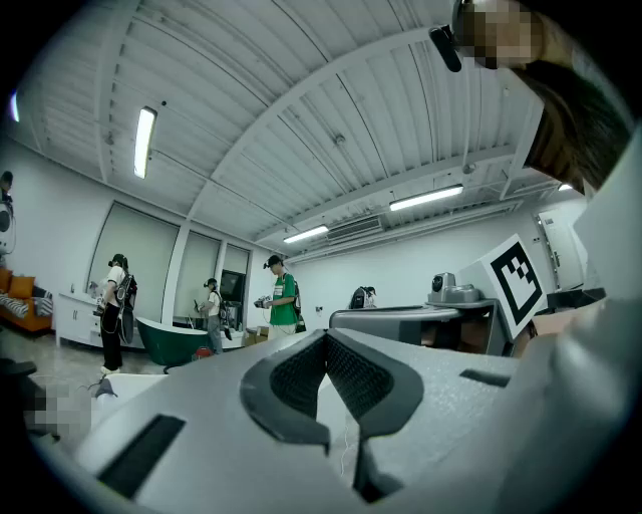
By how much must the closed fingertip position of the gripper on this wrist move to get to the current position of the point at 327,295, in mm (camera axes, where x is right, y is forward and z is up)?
(144, 4014, -1057)

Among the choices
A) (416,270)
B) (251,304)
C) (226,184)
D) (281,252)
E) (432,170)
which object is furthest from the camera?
(281,252)

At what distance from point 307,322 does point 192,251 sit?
3.552 m

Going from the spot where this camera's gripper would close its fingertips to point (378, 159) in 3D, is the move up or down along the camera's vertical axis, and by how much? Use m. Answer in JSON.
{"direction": "up", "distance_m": 1.396}

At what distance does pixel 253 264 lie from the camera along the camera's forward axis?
12.780 ft

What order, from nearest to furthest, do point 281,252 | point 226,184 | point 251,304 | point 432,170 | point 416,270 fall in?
point 432,170
point 226,184
point 416,270
point 251,304
point 281,252

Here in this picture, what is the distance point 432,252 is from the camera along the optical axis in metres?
2.986

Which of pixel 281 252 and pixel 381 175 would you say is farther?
pixel 281 252

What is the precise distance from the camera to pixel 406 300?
307.4 cm

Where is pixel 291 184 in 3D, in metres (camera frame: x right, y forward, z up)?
(-0.496, 2.294, 1.162)

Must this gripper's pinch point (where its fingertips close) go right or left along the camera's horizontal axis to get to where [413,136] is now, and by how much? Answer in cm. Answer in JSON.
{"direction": "right", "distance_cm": 112.8}

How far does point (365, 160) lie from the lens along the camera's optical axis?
6.084 feet

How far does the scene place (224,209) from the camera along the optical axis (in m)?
2.754

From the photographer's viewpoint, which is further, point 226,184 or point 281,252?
point 281,252

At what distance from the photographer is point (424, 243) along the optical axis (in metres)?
3.122

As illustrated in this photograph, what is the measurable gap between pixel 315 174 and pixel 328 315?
3.420m

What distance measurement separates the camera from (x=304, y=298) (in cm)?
450.4

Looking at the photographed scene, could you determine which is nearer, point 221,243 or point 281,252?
point 221,243

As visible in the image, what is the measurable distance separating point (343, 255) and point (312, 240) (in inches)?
38.22

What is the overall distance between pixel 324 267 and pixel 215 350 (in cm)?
335.9

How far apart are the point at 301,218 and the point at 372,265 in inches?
81.76

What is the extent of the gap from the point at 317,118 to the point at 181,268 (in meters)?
3.638

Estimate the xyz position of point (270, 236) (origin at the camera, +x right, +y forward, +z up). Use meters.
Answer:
(-1.260, 3.563, 0.473)

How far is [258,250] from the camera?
4.121m

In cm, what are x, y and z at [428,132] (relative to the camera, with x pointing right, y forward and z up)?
(131.1, 131.3, 152.3)

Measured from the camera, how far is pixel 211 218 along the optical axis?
2.952m

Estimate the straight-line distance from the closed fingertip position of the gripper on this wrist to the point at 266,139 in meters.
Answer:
2.151
